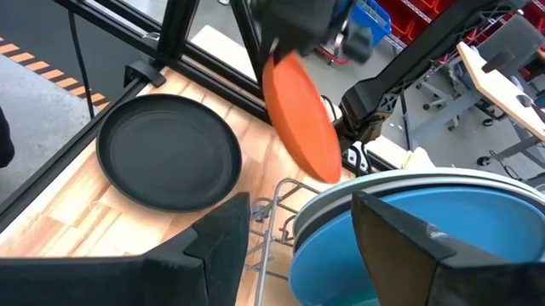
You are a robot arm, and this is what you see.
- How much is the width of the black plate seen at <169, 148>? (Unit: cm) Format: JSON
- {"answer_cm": 19.5}
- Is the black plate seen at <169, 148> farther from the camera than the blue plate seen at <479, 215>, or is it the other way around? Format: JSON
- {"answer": "black plate"}
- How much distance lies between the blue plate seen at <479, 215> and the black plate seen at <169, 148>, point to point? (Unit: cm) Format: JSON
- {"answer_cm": 38.2}
